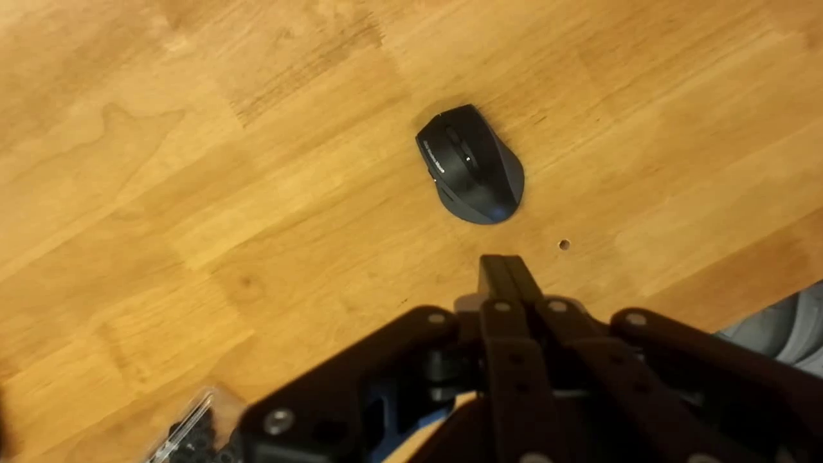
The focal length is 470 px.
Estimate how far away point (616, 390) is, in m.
0.088
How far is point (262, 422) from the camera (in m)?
0.085
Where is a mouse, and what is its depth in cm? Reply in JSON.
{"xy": [472, 169], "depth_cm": 36.9}
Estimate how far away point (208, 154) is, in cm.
38.9
